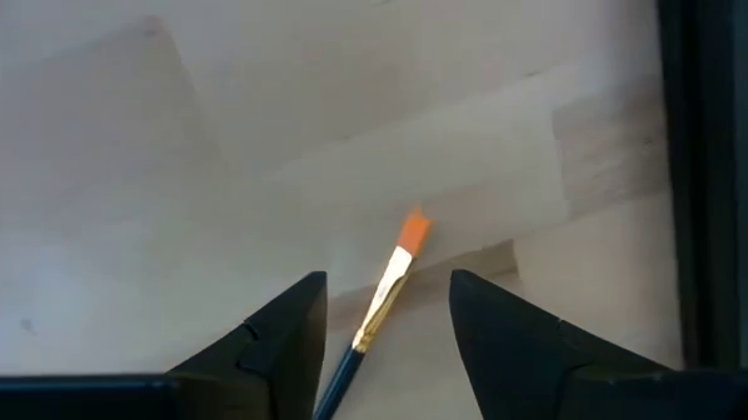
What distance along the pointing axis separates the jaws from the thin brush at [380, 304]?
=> 1.4 cm.
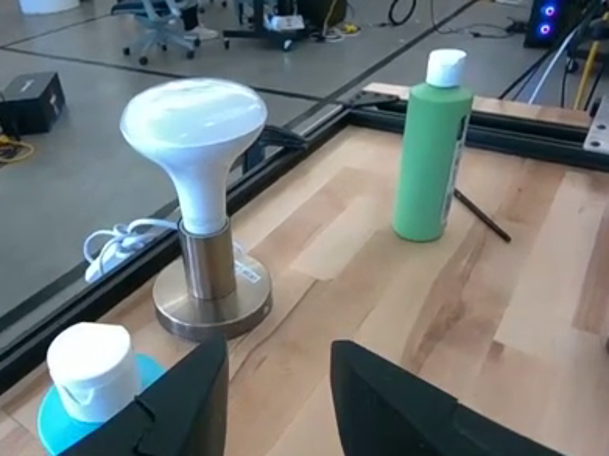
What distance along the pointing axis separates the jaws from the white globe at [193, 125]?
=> 21.8 cm.
